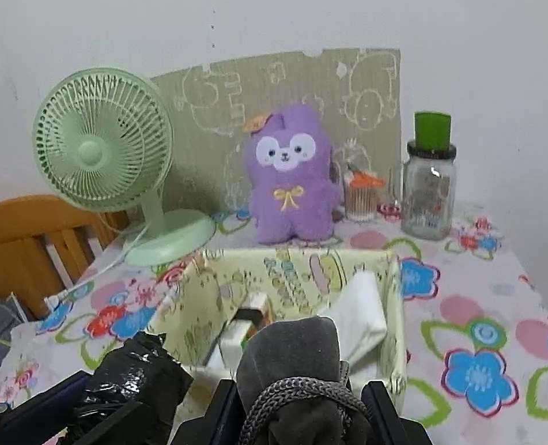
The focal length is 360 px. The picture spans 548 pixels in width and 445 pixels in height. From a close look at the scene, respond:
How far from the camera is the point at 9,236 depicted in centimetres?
76.5

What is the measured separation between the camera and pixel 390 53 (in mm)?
511

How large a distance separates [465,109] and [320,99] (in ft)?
0.803

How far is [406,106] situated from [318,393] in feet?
1.841

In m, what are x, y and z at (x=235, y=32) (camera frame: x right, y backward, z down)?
(-0.067, -0.536, -0.324)

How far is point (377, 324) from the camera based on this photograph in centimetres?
24.0

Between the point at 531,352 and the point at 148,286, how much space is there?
500 mm

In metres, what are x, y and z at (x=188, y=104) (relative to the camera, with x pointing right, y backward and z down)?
(-0.153, -0.605, -0.218)

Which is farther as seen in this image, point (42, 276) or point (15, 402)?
point (42, 276)

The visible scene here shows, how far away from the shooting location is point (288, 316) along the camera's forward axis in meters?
0.347

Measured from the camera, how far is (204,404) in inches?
8.49

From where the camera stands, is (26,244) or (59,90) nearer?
(59,90)

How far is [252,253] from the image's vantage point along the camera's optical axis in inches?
13.22

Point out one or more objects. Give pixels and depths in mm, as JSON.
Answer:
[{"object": "corded grey fabric pouch", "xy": [298, 414], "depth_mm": 80}]

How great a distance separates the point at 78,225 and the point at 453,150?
2.429 feet

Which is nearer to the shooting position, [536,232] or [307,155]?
[307,155]

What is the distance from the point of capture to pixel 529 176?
540 millimetres

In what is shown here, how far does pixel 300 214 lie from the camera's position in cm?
51.4
